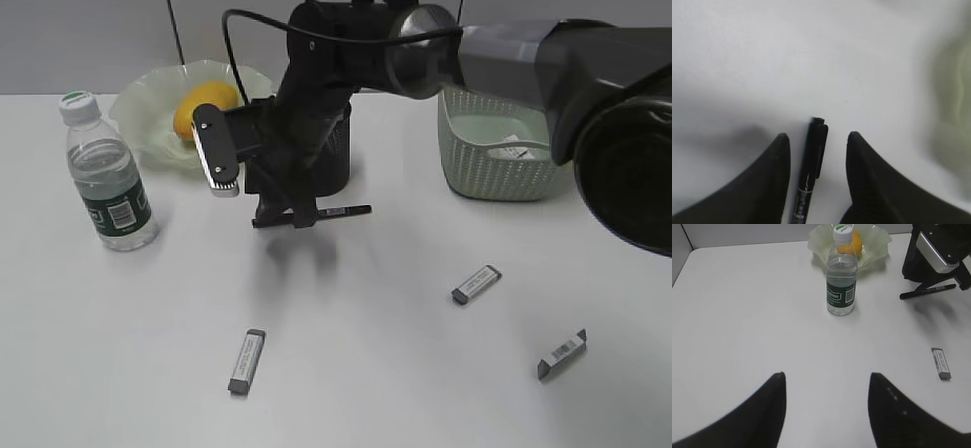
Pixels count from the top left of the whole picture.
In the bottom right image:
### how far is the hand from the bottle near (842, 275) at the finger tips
Roughly 12.4 in.

